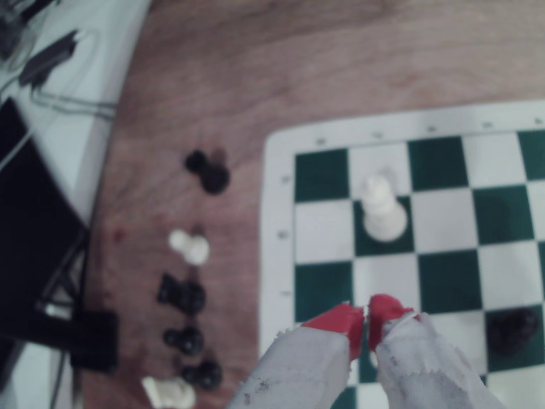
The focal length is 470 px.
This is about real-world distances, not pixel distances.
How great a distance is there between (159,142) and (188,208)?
71mm

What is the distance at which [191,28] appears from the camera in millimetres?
414

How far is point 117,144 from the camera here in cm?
38.6

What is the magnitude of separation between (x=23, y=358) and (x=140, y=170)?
0.22 m

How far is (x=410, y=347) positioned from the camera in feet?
0.29

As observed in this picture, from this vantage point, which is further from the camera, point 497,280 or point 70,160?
point 70,160

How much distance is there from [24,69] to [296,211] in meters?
0.45

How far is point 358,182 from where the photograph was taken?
0.29 metres

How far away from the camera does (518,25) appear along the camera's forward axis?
29.9 cm

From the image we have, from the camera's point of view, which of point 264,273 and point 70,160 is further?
point 70,160

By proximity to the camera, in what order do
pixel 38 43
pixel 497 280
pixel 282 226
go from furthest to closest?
pixel 38 43 > pixel 282 226 > pixel 497 280

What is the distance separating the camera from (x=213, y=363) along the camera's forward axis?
0.923ft

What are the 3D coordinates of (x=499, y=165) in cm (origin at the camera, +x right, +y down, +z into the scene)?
(14.1, -2.5, 26.6)

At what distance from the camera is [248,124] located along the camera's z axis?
0.34 metres

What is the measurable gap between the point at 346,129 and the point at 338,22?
0.11 metres

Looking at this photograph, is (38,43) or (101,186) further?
(38,43)

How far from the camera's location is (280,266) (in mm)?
293

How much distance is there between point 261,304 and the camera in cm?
28.8

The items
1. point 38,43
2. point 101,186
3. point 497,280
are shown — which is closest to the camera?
point 497,280

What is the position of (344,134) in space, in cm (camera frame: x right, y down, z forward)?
(4.8, -4.8, 31.2)

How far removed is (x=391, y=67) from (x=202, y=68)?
162 mm

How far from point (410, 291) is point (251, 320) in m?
0.10

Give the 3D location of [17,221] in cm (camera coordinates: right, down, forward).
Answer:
(-25.9, 1.5, 39.2)
